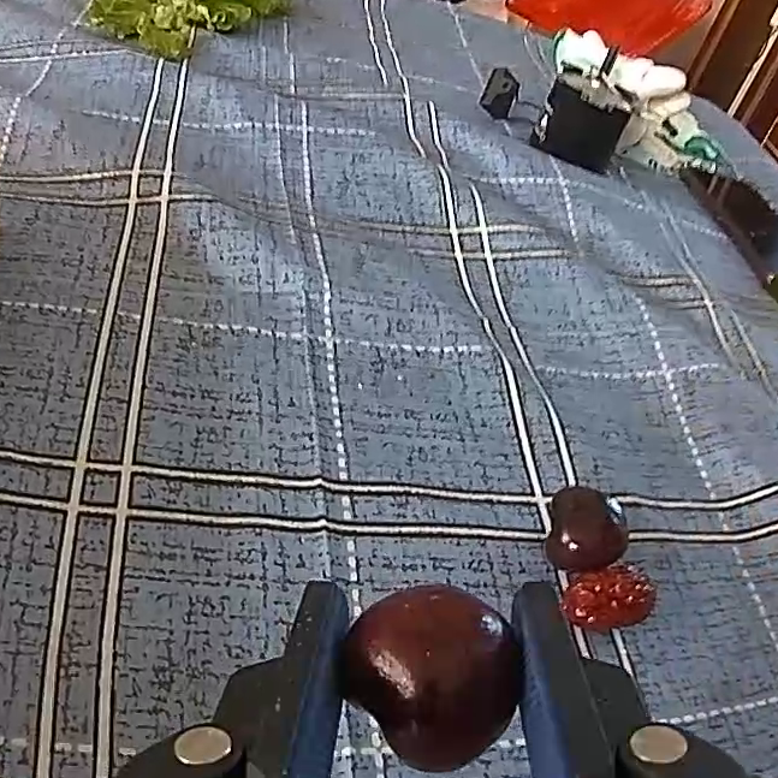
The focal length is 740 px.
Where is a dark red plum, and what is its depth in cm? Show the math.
Pixel: (432, 675)
Endpoints: (377, 724), (500, 614)
Size in pixels = √((500 − 377)² + (724 − 614)²) = 165 px
True size ≈ 2.4 cm
Depth = focal length × true size / size in pixels = 740 × 2.4 / 165 = 10.8 cm
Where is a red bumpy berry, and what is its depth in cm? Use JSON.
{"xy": [610, 597], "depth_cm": 21.6}
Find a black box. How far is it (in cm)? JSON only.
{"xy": [586, 119], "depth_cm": 43.9}
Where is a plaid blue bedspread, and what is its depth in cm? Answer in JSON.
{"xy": [243, 348], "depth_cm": 25.6}
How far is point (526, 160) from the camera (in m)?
0.409
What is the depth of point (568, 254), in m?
0.348
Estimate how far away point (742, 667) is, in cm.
22.7
